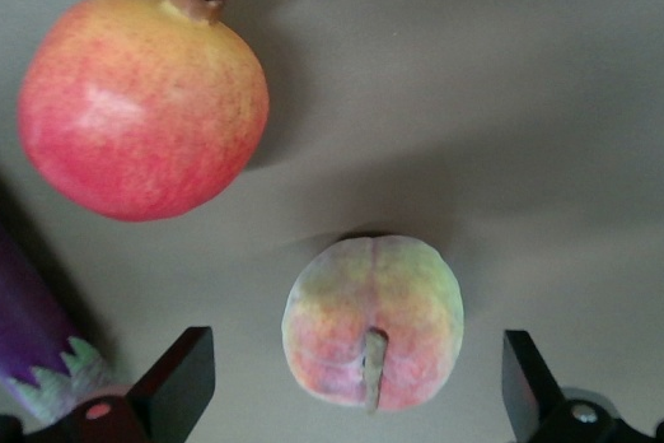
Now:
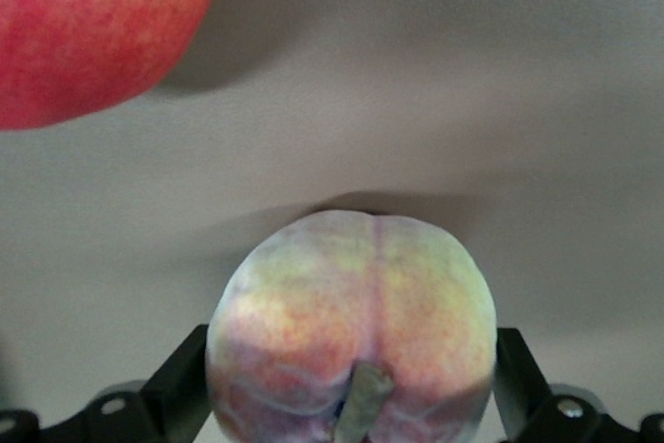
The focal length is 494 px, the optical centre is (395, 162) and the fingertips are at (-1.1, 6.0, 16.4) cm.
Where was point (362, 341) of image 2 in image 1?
[366, 319]
